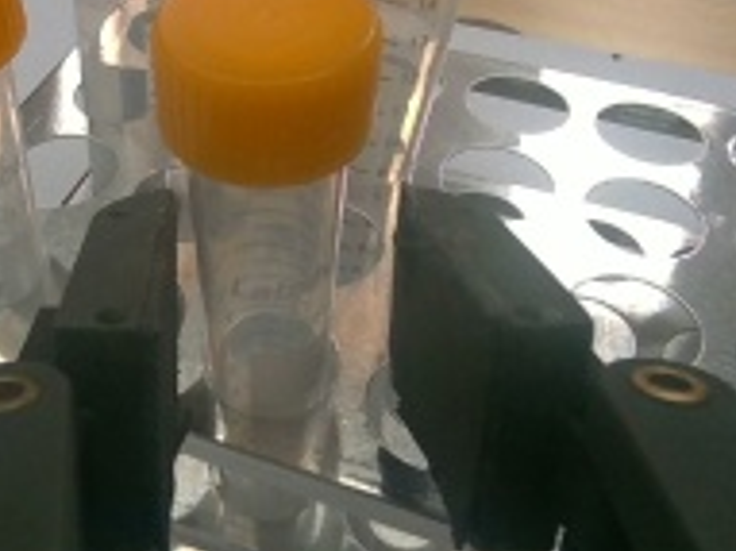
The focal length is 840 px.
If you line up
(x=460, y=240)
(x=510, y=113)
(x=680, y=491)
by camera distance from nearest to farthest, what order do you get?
(x=680, y=491) < (x=460, y=240) < (x=510, y=113)

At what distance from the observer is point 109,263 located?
0.277 feet

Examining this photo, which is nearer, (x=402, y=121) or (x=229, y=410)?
(x=229, y=410)

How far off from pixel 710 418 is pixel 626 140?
0.306 ft

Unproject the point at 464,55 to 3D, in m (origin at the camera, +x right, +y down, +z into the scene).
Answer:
(0.018, -0.044, 0.171)

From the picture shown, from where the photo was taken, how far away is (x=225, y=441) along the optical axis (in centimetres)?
9.5

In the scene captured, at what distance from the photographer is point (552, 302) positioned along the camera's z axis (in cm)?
8.1

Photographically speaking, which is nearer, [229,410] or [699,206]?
[229,410]

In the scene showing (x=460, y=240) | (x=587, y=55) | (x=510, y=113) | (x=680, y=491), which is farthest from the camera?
(x=587, y=55)

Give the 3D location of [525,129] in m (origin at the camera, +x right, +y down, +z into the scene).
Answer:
(0.027, -0.026, 0.156)

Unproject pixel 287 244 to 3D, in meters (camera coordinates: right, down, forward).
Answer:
(-0.007, -0.003, 0.075)

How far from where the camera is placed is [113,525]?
0.079 meters

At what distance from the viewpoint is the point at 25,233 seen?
4.29 inches

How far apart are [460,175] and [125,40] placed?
0.061 m

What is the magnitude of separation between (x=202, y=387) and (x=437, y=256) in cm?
3.1

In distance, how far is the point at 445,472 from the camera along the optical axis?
0.293 ft

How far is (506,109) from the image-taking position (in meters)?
0.160

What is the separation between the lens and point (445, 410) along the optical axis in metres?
0.089

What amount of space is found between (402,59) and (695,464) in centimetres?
7.7

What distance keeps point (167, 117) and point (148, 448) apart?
0.031 metres

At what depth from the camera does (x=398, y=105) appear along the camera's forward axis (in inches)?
4.97

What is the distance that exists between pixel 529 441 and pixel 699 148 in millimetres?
96

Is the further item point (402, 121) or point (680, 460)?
point (402, 121)
